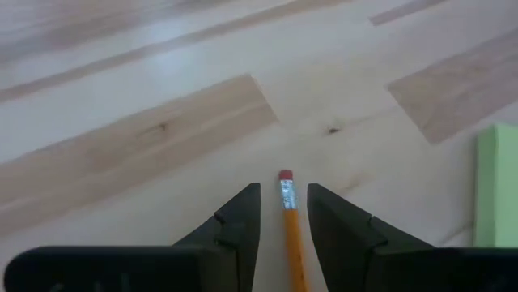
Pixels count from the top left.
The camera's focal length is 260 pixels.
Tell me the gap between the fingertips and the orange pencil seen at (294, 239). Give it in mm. 28
